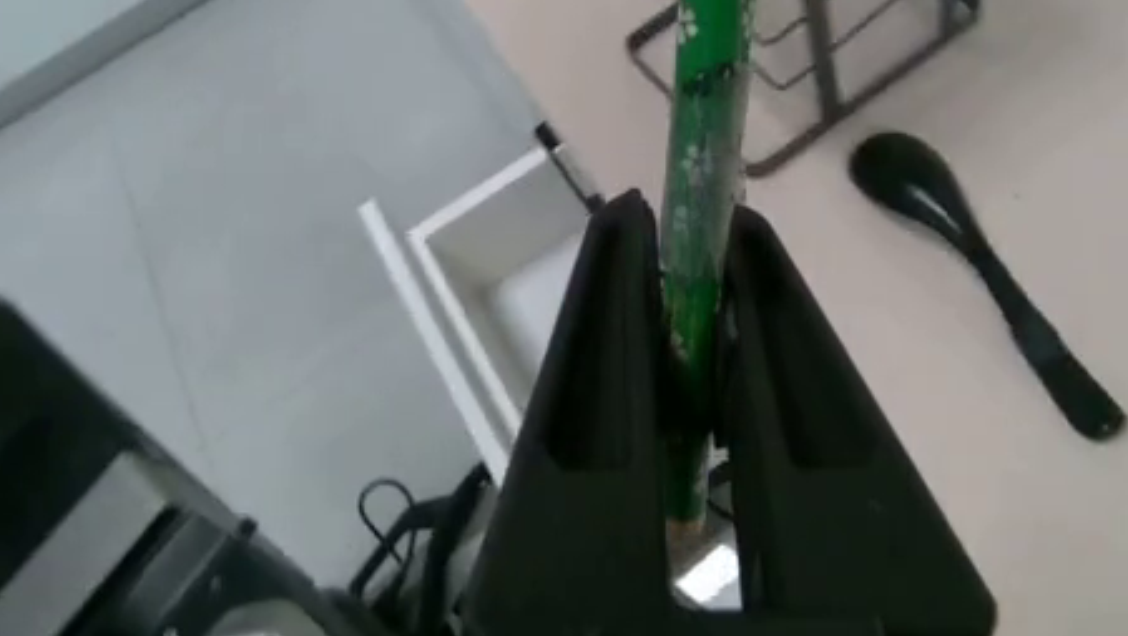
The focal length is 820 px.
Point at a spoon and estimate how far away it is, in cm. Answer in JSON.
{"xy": [991, 270], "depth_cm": 34.7}
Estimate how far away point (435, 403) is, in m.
1.273
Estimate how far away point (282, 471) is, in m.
1.346
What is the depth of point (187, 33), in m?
1.733
